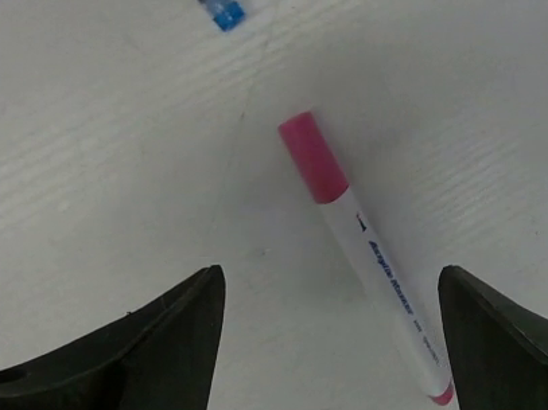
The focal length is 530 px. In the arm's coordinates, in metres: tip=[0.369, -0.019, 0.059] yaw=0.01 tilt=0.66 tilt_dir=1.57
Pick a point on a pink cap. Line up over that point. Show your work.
Pink cap: at (314, 159)
Going straight down, the gripper lands at: (330, 217)
Gap right in the picture ≈ -0.006 m
Gap up in the picture ≈ 0.021 m
Picture right, in the arm's axes = (cos(yaw), sin(yaw)) = (cos(0.01), sin(0.01)) = (1.000, 0.010)
Picture up, in the arm's axes = (-sin(yaw), cos(yaw)) = (-0.010, 1.000)
Move = gap right × picture right + gap up × picture up = -0.006 × (1.000, 0.010) + 0.021 × (-0.010, 1.000) = (-0.006, 0.021) m
Goal = tip + move = (0.369, -0.019) + (-0.006, 0.021) = (0.363, 0.002) m
Length of the move = √((-0.006)² + 0.021²) = 0.022 m
Lined up before the move (within 0.02 m)? 0.022 ≥ 0.02, so no
